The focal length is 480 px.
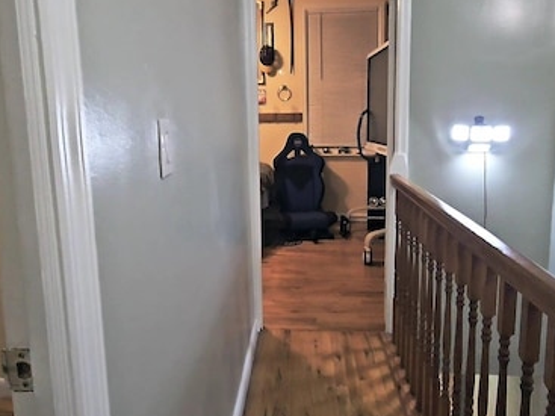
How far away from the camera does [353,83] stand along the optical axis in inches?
196

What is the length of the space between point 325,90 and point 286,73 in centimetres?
46

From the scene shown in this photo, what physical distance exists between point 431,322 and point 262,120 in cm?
365

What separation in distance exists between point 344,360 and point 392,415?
0.47 meters

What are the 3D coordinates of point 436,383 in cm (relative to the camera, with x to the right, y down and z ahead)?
(60, 66, 179)

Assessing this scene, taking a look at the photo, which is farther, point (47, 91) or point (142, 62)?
point (142, 62)

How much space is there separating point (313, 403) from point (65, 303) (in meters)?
1.75

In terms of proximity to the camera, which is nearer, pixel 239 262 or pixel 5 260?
pixel 5 260

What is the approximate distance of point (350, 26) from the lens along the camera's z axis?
15.9ft

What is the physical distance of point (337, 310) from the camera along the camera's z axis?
3125mm

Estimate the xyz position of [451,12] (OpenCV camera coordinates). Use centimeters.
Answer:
(94, -106, 249)

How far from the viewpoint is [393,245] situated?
267cm

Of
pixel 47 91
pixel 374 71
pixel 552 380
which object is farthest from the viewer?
pixel 374 71

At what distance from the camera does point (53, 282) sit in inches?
25.5

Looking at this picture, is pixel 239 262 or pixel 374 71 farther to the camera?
pixel 374 71

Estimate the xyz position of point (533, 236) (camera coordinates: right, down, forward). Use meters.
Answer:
(1.47, 0.16, 2.68)

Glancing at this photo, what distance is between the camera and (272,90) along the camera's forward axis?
5.08 metres

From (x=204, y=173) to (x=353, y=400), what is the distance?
1318 millimetres

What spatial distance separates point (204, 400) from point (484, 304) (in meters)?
0.86

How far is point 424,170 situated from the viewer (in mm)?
2673

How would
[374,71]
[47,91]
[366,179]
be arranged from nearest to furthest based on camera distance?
[47,91]
[374,71]
[366,179]

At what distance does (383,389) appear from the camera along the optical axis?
7.43ft

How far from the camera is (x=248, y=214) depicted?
105 inches
